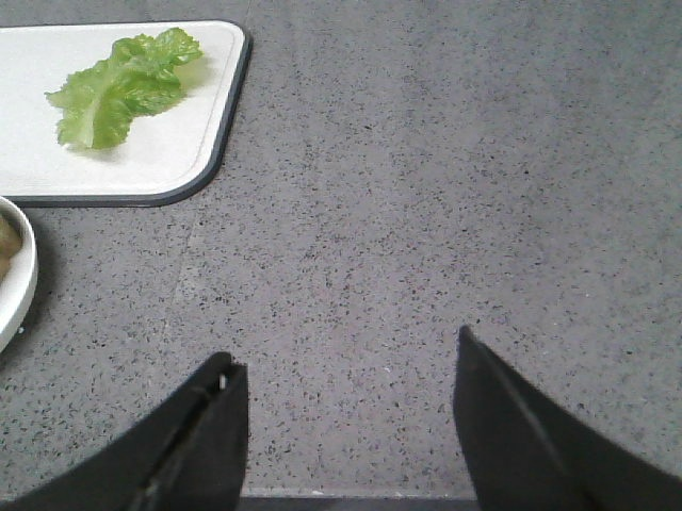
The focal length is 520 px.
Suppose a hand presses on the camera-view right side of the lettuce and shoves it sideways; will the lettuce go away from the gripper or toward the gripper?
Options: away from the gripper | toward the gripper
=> away from the gripper
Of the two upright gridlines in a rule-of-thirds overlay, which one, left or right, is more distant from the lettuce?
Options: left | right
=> right
